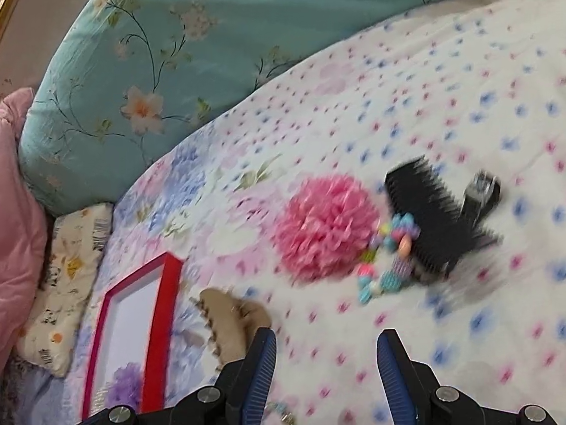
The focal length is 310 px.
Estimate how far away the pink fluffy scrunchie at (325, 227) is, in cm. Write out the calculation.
Real size ≈ 9.1 cm
Edges: (293, 275), (357, 180)
Size in the image = √((357 − 293)² + (275 − 180)²) = 115 px
Depth = focal length × real size ÷ size in the image = 310 × 9.1 ÷ 115 = 24.5 cm
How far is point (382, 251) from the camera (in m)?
0.223
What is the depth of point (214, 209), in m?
0.405
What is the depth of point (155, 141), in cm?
51.6
